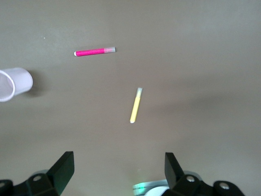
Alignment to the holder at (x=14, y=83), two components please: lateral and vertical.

Left 31.9 cm, up 7.0 cm

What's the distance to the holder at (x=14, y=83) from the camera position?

44.4 cm

